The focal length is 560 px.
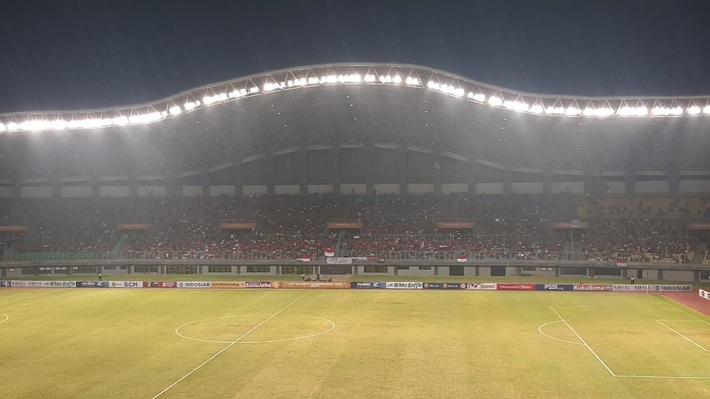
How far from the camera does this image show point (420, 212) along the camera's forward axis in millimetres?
71375

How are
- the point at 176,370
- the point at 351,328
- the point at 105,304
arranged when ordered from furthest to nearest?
the point at 105,304, the point at 351,328, the point at 176,370

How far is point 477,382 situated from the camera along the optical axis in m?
22.8

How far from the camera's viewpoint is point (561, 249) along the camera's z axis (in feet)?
206

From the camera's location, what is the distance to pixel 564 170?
7400cm

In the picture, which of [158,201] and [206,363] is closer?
[206,363]

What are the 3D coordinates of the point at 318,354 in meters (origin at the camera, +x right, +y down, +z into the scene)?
(-1.81, 7.62, 27.70)

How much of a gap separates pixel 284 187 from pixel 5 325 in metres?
44.7

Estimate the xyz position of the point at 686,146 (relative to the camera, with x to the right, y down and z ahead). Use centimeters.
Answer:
(3846, -617, 6544)

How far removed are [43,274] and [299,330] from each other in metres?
47.3

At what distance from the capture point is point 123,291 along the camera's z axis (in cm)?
5325

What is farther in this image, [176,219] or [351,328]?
[176,219]

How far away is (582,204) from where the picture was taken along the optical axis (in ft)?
231

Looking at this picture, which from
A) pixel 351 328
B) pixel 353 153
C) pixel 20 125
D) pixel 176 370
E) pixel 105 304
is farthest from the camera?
pixel 353 153

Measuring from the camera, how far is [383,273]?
6347 cm

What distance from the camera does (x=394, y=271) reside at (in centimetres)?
6303

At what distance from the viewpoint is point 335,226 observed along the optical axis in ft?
227

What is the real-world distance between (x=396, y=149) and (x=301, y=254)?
839 inches

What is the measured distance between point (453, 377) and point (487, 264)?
38.4 meters

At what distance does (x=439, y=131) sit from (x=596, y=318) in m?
36.5

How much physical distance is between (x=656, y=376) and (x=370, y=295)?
27752 millimetres

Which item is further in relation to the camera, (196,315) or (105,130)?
(105,130)

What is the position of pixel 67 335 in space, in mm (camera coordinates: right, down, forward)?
(-16691, 7921, 32688)
